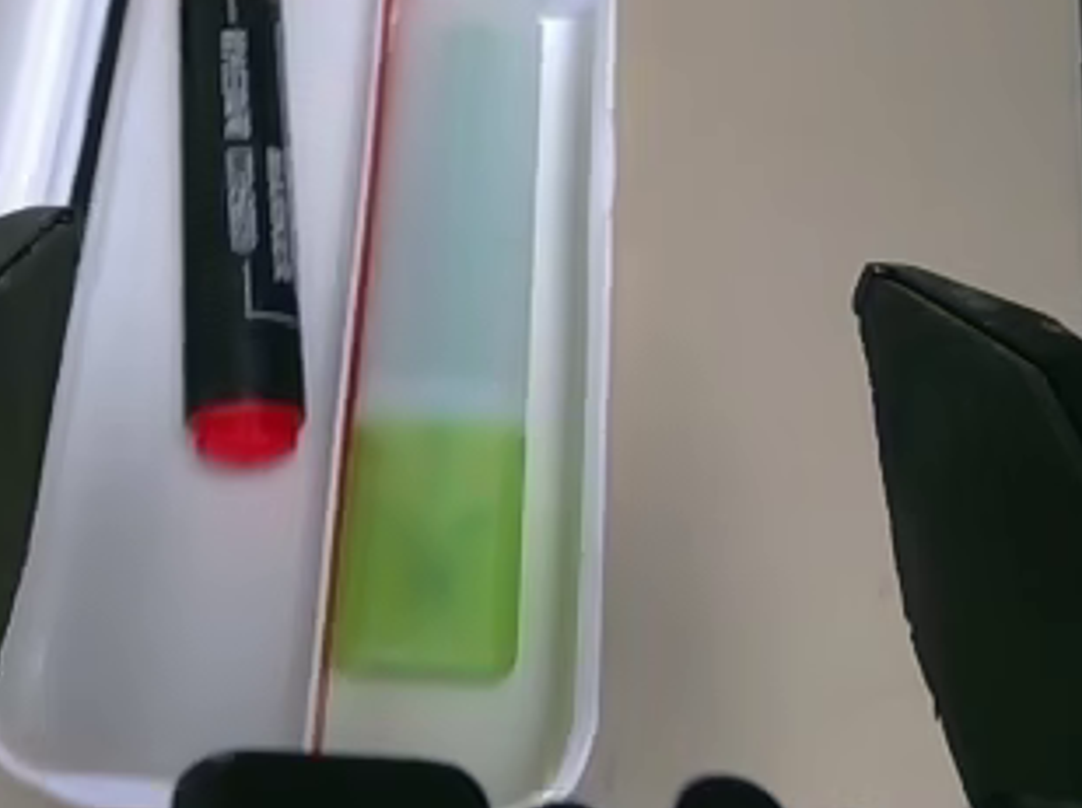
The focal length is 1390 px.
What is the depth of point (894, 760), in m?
0.185
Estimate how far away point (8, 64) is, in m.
0.218
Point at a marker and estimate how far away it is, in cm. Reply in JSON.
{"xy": [239, 229], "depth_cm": 21.2}
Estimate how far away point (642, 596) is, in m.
0.198
